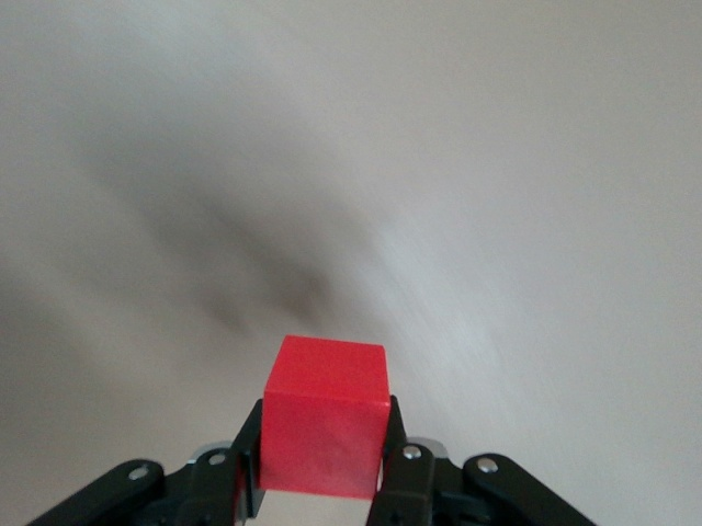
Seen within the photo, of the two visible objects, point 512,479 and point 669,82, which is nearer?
point 512,479

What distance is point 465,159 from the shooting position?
23.4 cm

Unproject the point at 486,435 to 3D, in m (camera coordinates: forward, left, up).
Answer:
(0.245, -0.077, -0.099)

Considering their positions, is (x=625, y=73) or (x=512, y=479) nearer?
(x=512, y=479)

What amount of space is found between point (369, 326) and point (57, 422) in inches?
7.38

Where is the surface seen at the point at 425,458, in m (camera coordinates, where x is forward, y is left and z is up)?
(0.113, -0.019, -0.052)

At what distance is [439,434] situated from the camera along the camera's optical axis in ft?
0.803

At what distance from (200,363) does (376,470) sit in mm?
151

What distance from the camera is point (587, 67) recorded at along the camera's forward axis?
23.1 cm

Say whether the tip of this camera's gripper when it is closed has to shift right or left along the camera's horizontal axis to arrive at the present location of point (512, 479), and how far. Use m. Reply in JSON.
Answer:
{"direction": "right", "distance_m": 0.049}

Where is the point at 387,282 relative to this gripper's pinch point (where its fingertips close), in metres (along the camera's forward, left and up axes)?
(0.074, -0.030, 0.050)

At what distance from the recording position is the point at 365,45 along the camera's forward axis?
0.229 m

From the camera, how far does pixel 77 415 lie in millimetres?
241

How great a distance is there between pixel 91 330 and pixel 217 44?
0.570 feet

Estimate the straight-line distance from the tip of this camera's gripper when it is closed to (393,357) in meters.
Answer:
0.084

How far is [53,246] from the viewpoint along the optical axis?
0.770 ft

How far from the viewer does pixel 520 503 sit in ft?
0.307

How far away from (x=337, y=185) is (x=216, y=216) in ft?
0.226

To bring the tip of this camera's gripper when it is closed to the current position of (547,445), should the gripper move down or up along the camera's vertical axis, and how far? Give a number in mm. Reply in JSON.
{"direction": "down", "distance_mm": 46}

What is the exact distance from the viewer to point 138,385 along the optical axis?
24.1cm

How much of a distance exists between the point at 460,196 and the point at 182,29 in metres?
0.176

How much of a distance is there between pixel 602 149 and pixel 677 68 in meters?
0.059

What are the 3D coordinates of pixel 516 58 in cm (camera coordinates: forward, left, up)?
(23.1, -8.9, 11.3)

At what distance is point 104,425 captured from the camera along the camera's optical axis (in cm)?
24.2
